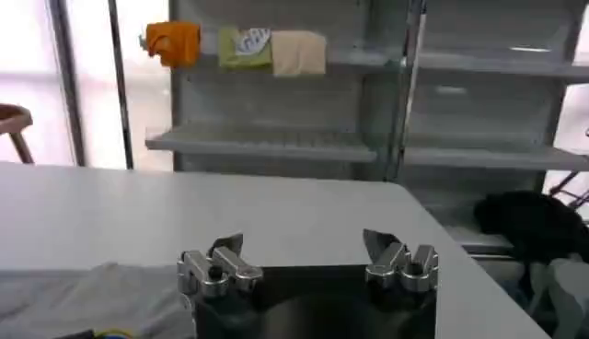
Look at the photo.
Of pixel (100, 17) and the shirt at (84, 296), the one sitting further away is pixel (100, 17).
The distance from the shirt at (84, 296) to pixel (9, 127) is 1.59 m.
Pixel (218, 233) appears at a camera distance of 0.43 m.
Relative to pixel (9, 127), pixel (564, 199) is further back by 0.28 m.
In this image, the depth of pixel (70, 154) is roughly 1.86 m.
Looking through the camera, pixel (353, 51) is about 1.12 m away.
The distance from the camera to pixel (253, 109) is 1.52 m.
